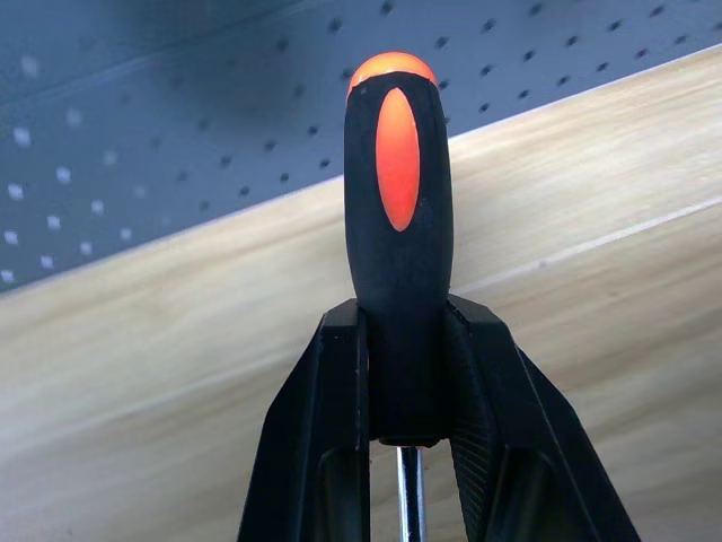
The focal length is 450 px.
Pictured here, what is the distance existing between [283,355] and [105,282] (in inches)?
4.95

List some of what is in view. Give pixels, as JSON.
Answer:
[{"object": "thin shaft", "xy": [412, 498]}]

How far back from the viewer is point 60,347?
0.24 metres

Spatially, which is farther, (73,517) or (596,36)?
(596,36)

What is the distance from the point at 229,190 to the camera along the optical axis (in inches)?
10.93

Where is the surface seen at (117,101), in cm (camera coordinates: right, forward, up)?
(-11.5, 21.1, 8.3)

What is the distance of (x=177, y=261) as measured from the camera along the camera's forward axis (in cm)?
25.5

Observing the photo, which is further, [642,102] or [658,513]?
[642,102]

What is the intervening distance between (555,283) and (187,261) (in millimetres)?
196

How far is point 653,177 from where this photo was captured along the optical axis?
0.22m

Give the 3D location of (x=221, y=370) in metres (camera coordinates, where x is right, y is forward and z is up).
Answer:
(-0.066, 0.215, -0.047)

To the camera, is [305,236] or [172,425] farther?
[305,236]

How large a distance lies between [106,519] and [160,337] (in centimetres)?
8.5

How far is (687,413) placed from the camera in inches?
6.61

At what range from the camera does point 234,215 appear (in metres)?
0.26

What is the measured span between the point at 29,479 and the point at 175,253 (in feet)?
0.42

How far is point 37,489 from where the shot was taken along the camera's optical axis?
0.670 ft

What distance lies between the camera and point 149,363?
225 mm
